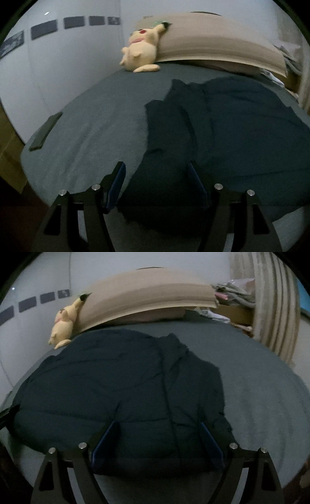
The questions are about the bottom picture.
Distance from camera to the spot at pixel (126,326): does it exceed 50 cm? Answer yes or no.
yes

